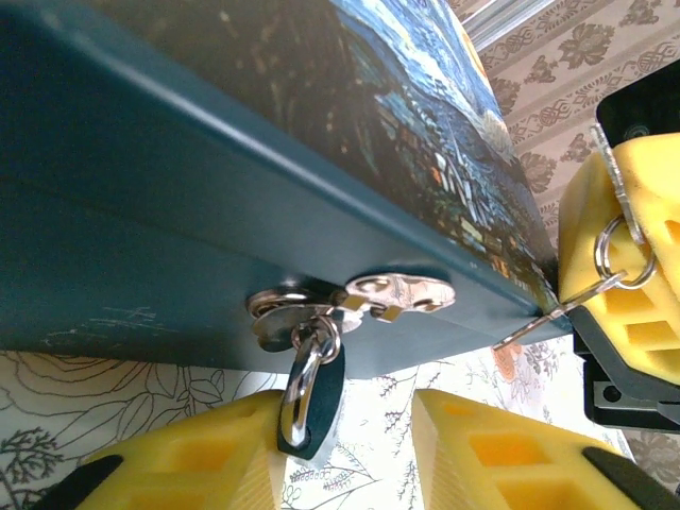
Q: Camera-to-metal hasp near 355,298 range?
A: 6.3 cm.
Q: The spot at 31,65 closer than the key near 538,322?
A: Yes.
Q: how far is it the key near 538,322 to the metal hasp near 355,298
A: 5.0 cm.
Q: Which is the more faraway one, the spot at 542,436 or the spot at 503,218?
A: The spot at 503,218.
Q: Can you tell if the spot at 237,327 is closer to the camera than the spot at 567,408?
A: Yes.
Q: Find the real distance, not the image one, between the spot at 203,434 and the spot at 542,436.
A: 5.7 cm.
